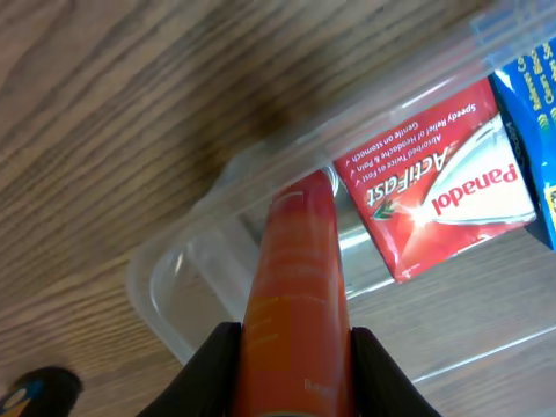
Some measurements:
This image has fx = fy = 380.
### the depth at the spot at pixel [160, 123]? In cm, please.
The camera's distance to the spot at pixel [160, 123] comes out to 18.9 centimetres.

### How much distance separates the camera from the spot at pixel [156, 167]? In cm, please.
In camera coordinates, the spot at pixel [156, 167] has a depth of 19.9 centimetres.

### Give the depth of the spot at pixel [187, 108] relative to the camera. In cm, please.
The distance between the lens and the spot at pixel [187, 108] is 18.6 centimetres.

### I want to know how far the spot at pixel [160, 123] is from the spot at pixel [68, 108]. In cm, please.
Taking depth into account, the spot at pixel [160, 123] and the spot at pixel [68, 108] are 4.5 centimetres apart.

